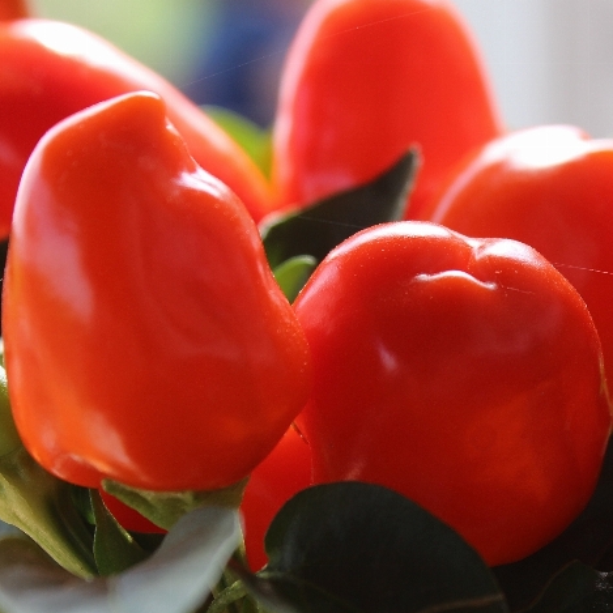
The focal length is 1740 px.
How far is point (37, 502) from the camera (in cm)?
15.4
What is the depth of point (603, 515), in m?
0.179
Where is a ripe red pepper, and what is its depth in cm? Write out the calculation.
Location: (143, 313)
Edge pixels: (88, 113), (194, 489)
Span in the image = √((194 − 88)² + (489 − 113)²) = 391 px
Actual span ≈ 3.2 cm
Distance from the camera = focal length × actual span / span in the image = 1740 × 3.2 / 391 = 14.2 cm
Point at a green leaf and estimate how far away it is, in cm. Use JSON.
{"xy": [114, 605], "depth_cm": 12.9}
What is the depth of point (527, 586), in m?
0.163
